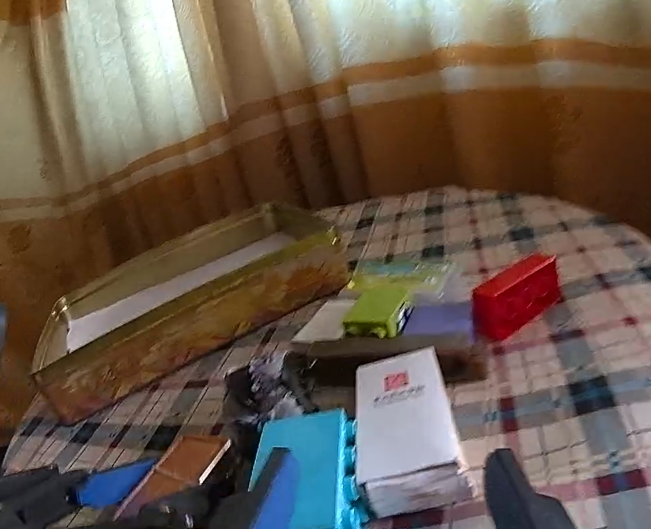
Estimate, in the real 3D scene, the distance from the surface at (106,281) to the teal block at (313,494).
0.410 m
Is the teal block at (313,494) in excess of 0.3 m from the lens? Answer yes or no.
No
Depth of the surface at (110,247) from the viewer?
1.293 m
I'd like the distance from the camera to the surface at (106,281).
0.456 m
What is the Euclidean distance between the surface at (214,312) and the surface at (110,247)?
1.159 m
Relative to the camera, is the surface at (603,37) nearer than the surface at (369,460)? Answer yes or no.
No
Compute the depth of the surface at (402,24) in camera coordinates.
0.598 m
